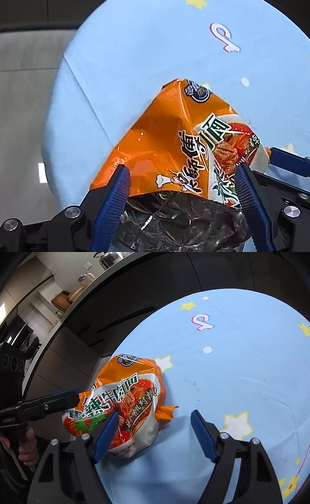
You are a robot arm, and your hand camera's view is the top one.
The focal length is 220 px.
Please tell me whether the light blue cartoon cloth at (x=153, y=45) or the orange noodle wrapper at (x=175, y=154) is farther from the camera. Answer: The light blue cartoon cloth
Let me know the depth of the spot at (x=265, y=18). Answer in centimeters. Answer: 34.8 centimeters
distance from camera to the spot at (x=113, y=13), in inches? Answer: 9.2 inches
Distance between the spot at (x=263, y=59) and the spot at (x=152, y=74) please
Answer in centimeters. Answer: 18.4 centimeters
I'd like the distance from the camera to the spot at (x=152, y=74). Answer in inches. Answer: 8.7 inches
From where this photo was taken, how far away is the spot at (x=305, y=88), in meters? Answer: 0.307 meters
